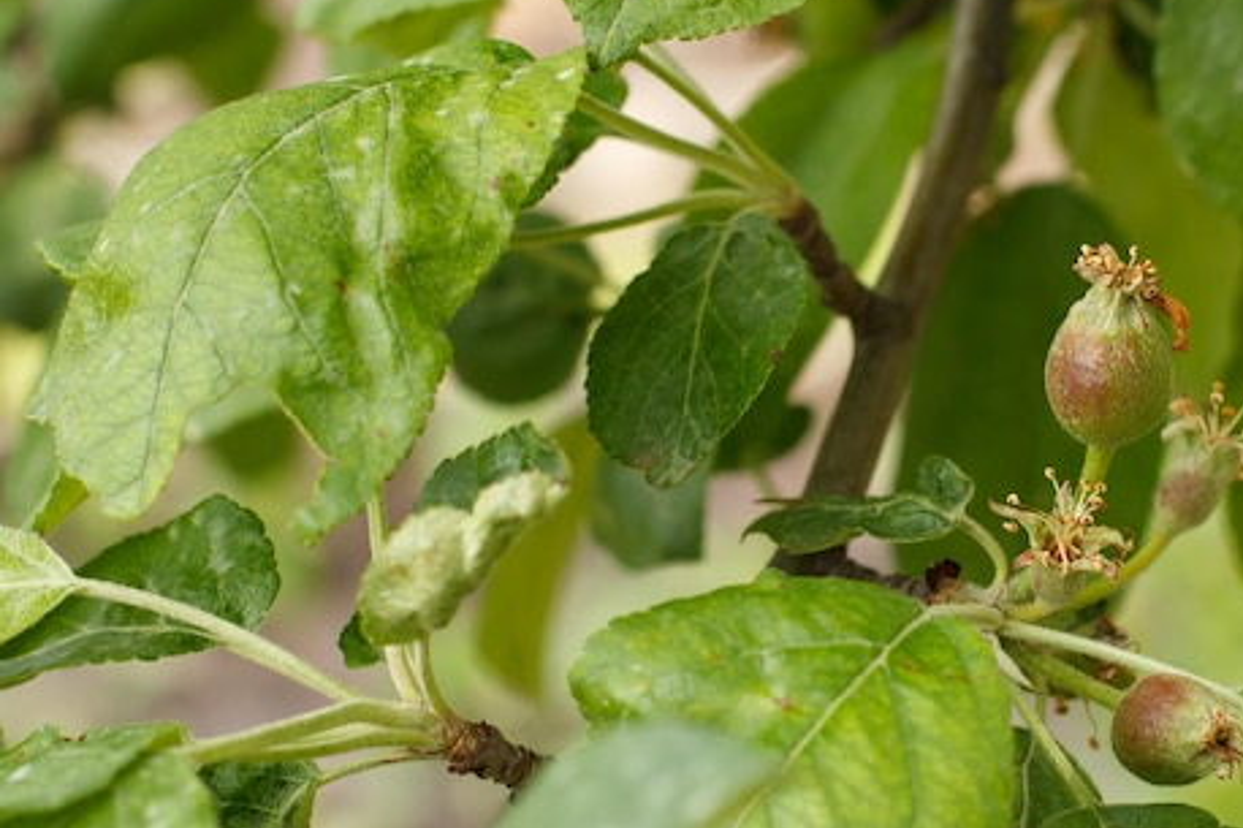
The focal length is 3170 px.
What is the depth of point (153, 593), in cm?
34.0
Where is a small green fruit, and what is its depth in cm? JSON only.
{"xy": [1114, 354], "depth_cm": 32.5}
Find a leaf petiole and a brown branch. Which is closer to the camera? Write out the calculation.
Leaf petiole: pixel (221, 636), depth ≈ 33.2 cm
Brown branch: pixel (921, 229), depth ≈ 40.4 cm
Depths: 33.2 < 40.4
Closer: leaf petiole
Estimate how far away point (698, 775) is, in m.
0.25
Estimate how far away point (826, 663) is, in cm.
30.4
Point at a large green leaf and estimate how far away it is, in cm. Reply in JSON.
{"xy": [299, 267], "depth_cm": 30.7}
